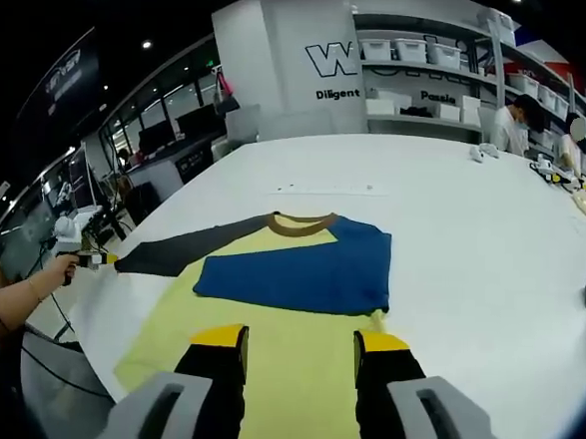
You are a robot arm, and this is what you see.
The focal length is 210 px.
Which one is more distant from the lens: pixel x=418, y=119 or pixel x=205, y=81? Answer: Pixel x=205, y=81
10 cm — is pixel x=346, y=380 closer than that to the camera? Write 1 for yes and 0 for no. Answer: 0
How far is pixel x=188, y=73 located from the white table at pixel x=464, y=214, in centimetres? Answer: 435.3 cm
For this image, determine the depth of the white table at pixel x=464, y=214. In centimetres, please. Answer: 33.4 cm
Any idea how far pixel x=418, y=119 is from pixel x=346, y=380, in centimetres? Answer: 209.0 cm
